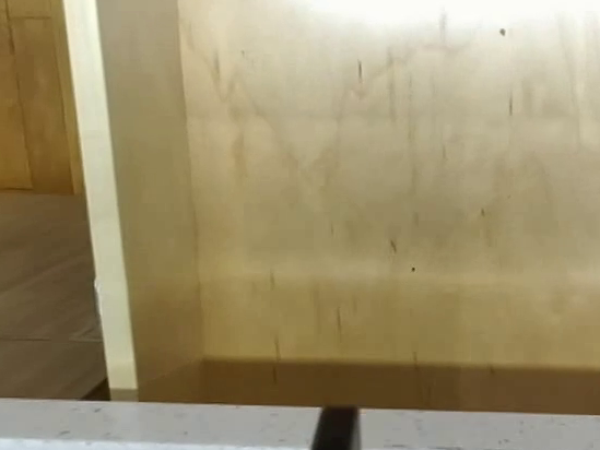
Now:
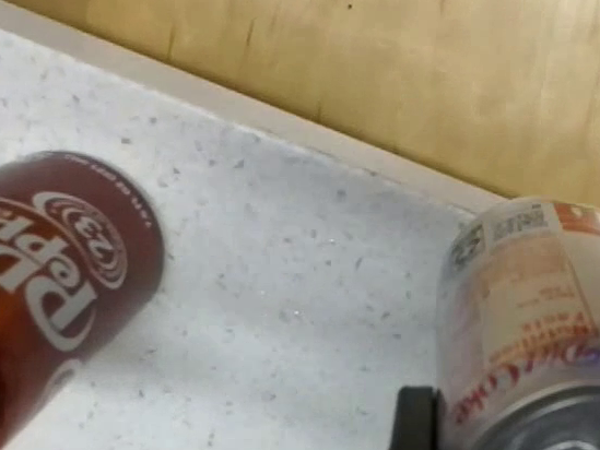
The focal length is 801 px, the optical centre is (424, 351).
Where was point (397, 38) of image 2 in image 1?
[461, 279]
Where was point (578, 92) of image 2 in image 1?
out of view
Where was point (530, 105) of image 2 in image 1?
[594, 291]
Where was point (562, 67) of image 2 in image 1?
out of view
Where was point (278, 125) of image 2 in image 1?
[406, 438]
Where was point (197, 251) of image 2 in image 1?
out of view
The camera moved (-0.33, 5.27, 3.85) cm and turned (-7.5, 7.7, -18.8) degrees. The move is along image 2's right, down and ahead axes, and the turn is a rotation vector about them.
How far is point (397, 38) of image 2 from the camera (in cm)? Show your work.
Match in image 1: (461, 279)
Lens distortion: small
With the camera's turn undone = (461, 279) rotated by (7.5, -7.7, 18.8) degrees = (394, 172)
Parallax in y = 172 - 38 = 134 px
Pixels from centre = 172 - 351 = -179 px
Depth = (focal length × move down - pixels from centre × move ahead) / parallax = (801 × 5.27 - (-179) × 3.85) / 134 = (4221.27 - (-689.15)) / 134 = 4910.42 / 134 = 36.6 cm
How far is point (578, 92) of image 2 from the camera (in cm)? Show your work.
Match in image 1: out of view, so can't triangulate
Depth by eye ≈ 37.5 cm
